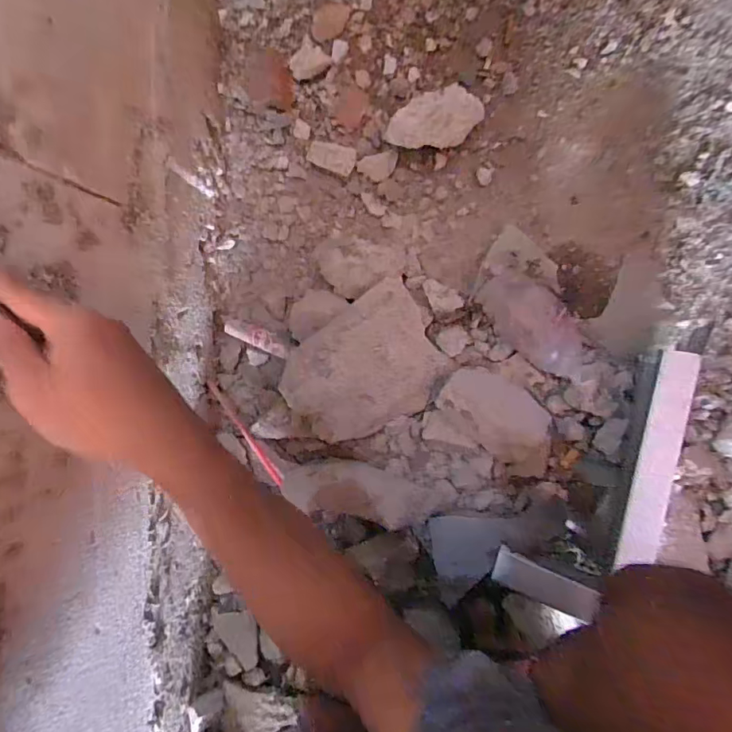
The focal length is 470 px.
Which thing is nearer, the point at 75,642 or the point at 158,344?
the point at 75,642

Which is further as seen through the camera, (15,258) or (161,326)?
(161,326)

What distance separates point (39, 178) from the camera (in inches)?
14.56

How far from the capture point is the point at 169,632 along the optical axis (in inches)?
21.47

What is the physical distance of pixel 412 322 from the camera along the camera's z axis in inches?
22.05

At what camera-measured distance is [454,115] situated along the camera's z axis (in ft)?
1.827

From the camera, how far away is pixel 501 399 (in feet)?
1.781

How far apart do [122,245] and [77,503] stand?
242mm

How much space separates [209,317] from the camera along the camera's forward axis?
0.636 m

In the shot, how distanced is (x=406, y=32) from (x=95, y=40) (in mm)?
382

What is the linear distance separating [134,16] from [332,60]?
0.816 ft

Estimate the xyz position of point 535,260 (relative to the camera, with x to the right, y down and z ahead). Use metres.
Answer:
(0.208, -0.129, 0.579)

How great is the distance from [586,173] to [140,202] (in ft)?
1.706

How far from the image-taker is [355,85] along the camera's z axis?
62.7 centimetres

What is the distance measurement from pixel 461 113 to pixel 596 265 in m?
0.243

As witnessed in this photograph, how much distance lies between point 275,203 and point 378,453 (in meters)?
0.367

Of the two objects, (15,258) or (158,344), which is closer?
(15,258)

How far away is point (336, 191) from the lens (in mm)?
636

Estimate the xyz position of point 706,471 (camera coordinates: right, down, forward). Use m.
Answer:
(0.377, 0.117, 0.521)

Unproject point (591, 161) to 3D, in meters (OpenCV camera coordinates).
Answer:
(0.279, -0.253, 0.584)

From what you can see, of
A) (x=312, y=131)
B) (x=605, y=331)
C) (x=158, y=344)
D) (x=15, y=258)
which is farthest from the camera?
(x=312, y=131)

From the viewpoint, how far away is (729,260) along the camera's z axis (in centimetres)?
55.5

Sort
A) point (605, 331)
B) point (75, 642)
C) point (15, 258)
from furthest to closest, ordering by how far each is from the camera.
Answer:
point (605, 331), point (75, 642), point (15, 258)
